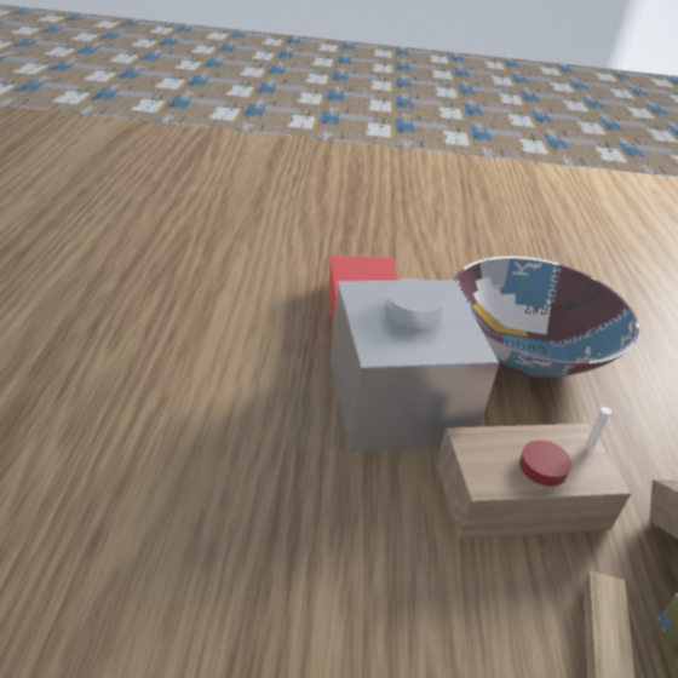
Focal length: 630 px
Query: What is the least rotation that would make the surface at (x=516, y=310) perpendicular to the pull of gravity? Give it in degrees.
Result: 44°
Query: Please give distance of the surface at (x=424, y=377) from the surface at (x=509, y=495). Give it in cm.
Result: 7.8 centimeters
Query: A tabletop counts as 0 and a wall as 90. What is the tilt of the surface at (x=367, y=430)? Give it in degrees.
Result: 90°
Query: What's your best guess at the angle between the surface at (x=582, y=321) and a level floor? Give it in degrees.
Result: 47°
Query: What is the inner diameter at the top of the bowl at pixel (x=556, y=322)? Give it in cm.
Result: 12.9 centimeters
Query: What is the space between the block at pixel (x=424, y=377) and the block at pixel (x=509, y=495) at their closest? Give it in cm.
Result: 1.4 centimeters
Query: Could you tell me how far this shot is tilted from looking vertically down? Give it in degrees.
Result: 53°
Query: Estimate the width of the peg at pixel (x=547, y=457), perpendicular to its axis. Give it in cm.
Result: 2.6 centimeters
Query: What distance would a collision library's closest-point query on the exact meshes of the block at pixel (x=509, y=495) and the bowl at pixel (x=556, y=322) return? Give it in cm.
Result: 4.1 centimeters
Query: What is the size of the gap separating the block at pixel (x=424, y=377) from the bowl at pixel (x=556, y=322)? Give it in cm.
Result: 0.4 centimeters
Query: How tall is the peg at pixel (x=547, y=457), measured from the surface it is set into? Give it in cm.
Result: 0.8 centimeters
